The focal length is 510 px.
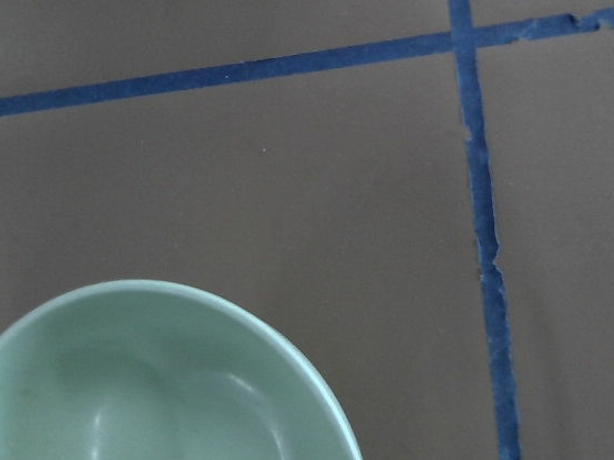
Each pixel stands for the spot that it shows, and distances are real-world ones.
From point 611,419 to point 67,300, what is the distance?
222mm

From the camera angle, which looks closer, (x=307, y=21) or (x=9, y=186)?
(x=307, y=21)

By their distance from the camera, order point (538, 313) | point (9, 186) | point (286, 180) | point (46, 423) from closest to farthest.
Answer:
point (46, 423) → point (538, 313) → point (286, 180) → point (9, 186)

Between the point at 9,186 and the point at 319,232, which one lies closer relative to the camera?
the point at 319,232

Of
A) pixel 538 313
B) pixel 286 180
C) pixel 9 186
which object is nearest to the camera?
pixel 538 313

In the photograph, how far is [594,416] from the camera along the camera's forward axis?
0.213 m

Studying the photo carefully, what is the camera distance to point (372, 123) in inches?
9.37

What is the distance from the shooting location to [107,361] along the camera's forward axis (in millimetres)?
196

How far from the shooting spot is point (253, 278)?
0.244m

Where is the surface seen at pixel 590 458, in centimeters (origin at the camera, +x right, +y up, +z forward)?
(12.0, -9.7, 21.2)

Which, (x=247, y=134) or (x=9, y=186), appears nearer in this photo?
(x=247, y=134)

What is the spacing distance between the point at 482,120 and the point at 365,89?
56 millimetres

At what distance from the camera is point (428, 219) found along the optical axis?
231 millimetres

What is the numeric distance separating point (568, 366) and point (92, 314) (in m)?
0.194

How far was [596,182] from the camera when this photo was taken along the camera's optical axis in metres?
0.218

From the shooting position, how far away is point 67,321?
0.603 feet

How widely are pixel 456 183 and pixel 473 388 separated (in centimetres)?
9.1

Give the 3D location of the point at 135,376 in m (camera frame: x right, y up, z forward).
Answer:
(-0.067, -0.057, 0.201)

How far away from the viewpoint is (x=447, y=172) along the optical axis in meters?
0.230

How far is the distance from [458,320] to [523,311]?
0.028 meters

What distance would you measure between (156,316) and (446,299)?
12.4 centimetres

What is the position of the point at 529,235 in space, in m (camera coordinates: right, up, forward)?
(0.099, -0.002, 0.222)

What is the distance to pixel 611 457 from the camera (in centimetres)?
21.0
